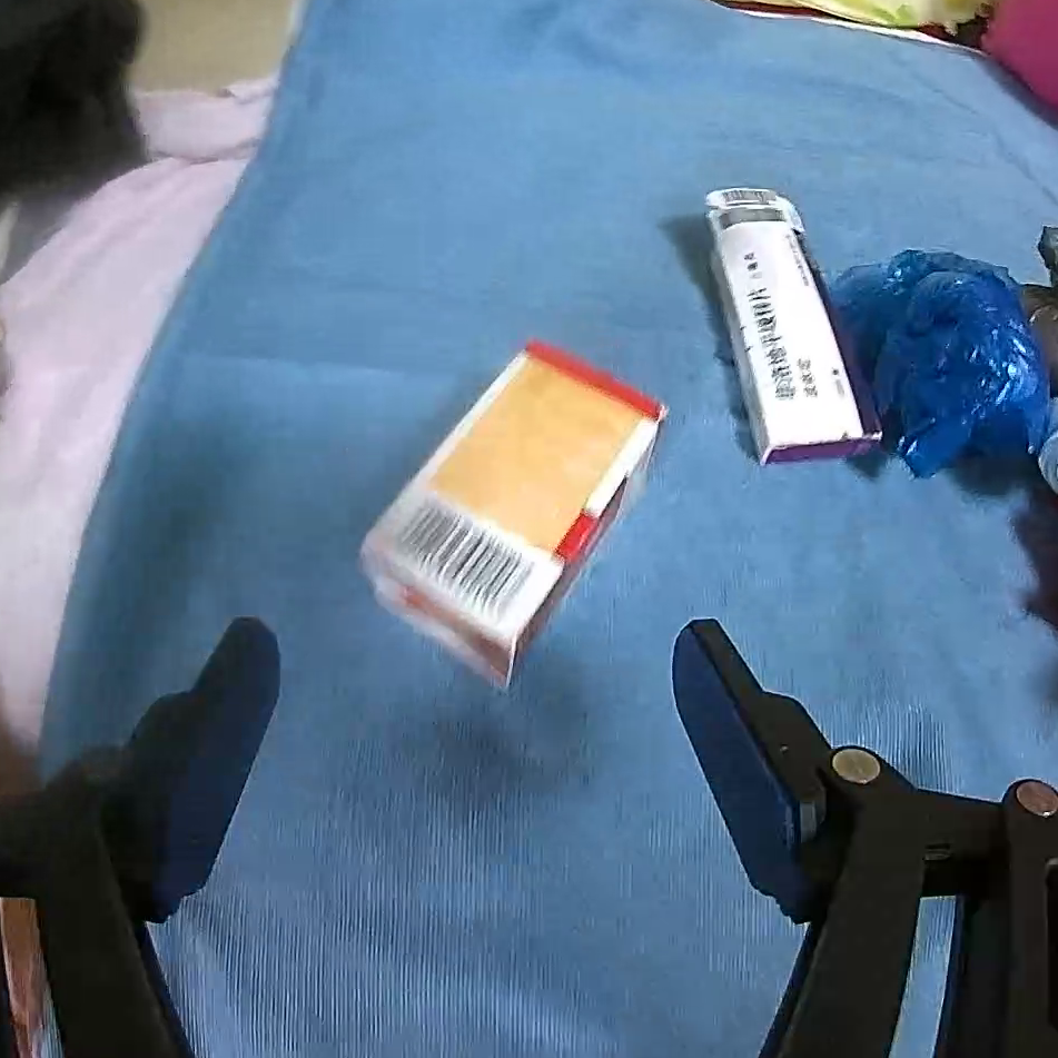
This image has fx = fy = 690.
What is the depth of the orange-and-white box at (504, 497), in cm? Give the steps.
True size ≈ 5.0 cm
Endpoints: (433, 452), (590, 551)
Size in the image = √((590 − 433)² + (551 − 452)²) = 186 px
Depth = focal length × true size / size in the image = 690 × 5.0 / 186 = 18.5 cm
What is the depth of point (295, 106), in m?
0.397
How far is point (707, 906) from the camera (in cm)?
14.8
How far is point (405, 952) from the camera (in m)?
0.149
